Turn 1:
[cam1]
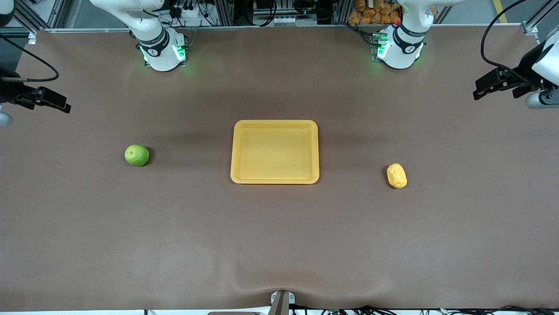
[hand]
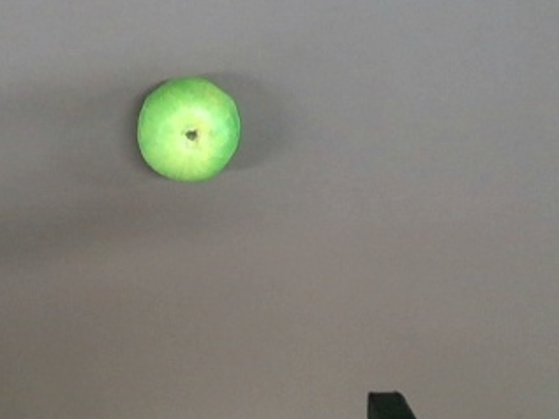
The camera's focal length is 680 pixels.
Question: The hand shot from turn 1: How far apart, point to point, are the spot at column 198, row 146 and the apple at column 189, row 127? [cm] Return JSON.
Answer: {"result_cm": 1.6}

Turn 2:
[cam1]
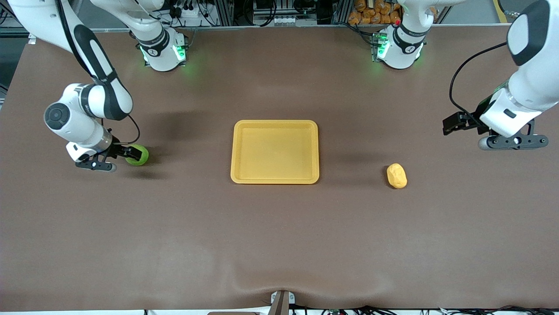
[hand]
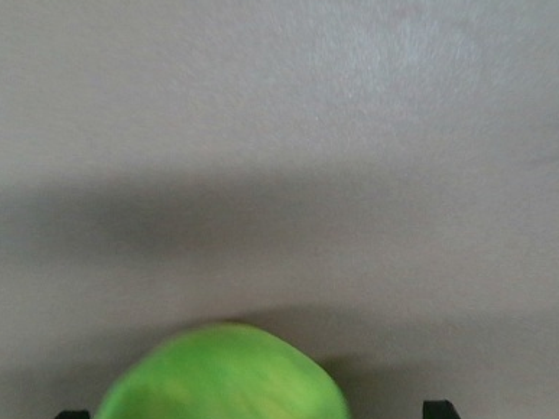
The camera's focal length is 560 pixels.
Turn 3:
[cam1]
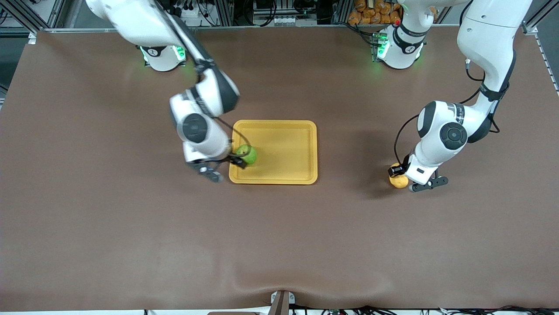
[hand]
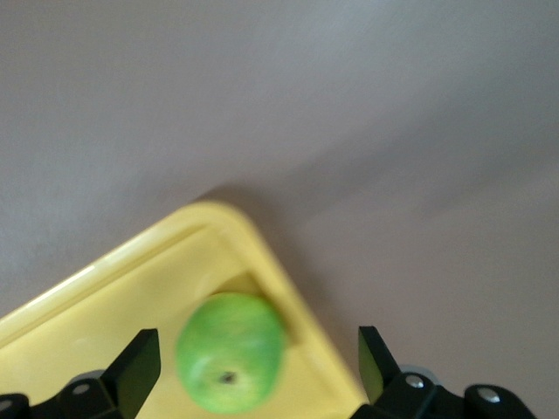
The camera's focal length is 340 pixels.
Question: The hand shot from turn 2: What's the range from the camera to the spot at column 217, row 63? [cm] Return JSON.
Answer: {"result_cm": 16.4}

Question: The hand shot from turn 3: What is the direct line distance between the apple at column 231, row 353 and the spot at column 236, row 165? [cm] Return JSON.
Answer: {"result_cm": 12.7}

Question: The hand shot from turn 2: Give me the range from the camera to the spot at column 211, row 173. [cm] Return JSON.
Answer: {"result_cm": 17.0}

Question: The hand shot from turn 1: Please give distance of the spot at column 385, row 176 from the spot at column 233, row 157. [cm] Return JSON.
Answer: {"result_cm": 12.7}

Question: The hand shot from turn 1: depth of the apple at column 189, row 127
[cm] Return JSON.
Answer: {"result_cm": 49.3}

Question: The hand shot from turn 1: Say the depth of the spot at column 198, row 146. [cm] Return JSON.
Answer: {"result_cm": 49.8}

